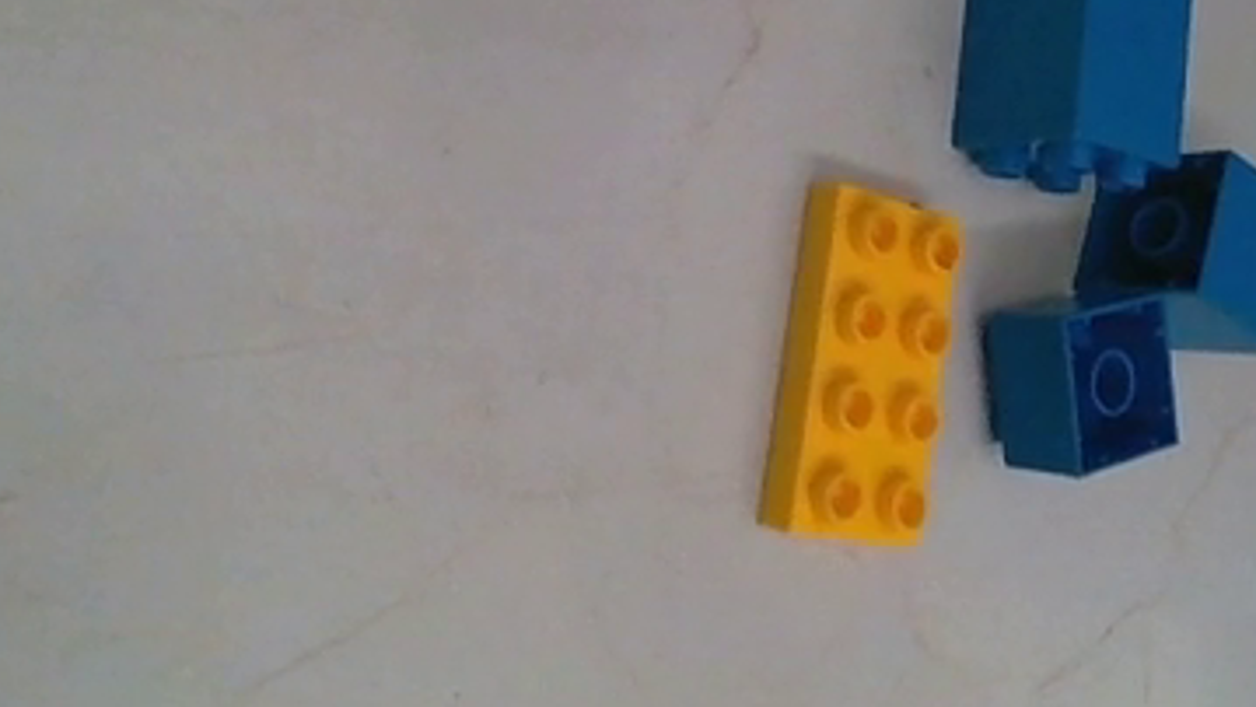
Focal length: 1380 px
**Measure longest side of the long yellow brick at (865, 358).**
6.2 centimetres

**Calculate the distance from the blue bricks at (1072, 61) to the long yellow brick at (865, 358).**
6.8 centimetres

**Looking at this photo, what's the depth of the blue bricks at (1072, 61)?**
25.7 centimetres

